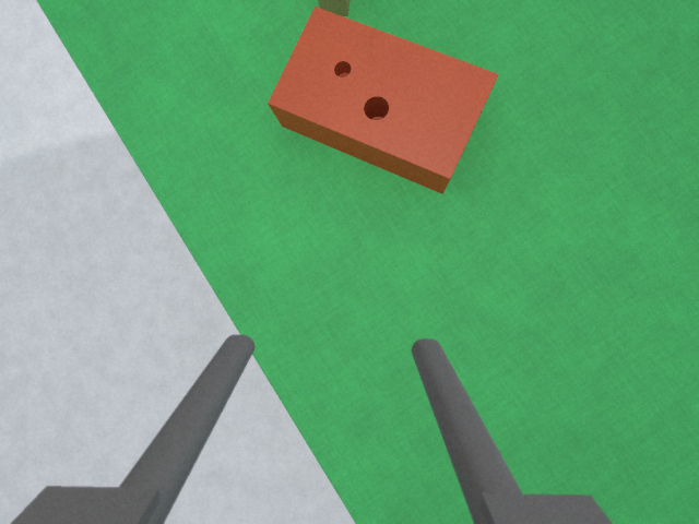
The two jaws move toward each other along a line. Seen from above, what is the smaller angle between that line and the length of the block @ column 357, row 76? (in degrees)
24
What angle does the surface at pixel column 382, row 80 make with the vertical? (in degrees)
90
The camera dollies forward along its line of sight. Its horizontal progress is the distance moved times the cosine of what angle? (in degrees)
82
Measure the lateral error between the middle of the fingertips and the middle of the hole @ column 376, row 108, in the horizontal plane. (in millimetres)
184
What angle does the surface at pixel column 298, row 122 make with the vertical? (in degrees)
0
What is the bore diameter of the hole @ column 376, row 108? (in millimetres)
22
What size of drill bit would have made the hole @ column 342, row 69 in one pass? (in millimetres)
15
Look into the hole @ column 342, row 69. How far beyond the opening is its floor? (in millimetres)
18
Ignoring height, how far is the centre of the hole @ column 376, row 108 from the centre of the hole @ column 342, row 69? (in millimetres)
48
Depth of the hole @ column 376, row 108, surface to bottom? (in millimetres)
38
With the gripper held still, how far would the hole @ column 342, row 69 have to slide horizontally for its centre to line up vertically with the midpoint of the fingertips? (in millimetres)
221
